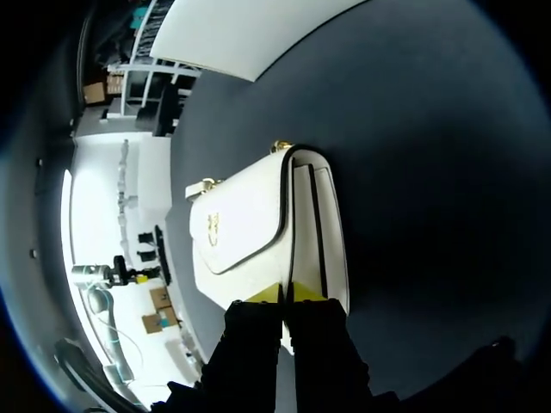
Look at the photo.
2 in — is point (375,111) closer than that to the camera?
Nope.
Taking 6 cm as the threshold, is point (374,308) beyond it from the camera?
Yep.
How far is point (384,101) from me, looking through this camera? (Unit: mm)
97 mm.
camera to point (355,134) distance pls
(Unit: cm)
11.8 cm.
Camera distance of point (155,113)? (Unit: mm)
2025 mm.
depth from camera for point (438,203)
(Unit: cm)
8.1 cm.
